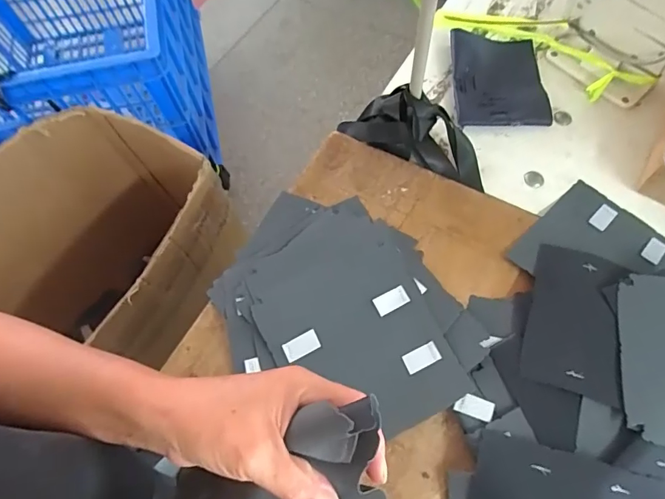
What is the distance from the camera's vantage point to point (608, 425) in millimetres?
400

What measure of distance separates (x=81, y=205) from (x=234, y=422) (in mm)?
1106

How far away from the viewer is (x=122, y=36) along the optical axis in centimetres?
220.1

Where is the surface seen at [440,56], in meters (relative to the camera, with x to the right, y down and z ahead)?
(0.161, -0.286, 0.657)

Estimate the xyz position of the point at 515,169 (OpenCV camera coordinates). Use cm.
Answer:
(24.2, -10.6, 57.3)

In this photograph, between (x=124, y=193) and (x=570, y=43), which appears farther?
(x=124, y=193)

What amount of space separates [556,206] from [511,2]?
38.3cm

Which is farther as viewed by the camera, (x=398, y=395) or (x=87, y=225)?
(x=87, y=225)

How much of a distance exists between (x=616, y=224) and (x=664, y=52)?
229 mm

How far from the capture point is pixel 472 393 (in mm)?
431

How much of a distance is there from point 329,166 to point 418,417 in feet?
1.075

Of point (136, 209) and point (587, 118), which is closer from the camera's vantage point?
point (587, 118)

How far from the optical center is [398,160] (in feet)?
1.923

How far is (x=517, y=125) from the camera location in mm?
598

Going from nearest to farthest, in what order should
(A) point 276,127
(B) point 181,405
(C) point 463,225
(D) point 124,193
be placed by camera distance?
(B) point 181,405
(C) point 463,225
(D) point 124,193
(A) point 276,127

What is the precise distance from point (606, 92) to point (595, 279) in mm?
304

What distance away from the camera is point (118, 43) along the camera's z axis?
2.219 m

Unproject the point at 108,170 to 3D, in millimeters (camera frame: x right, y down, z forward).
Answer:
(-523, -185, 1115)

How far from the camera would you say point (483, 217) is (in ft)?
1.773

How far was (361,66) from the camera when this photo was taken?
175.5 centimetres

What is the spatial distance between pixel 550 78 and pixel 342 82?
118.5 centimetres

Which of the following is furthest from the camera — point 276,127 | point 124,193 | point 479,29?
point 276,127

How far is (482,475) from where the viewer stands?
39.7 cm
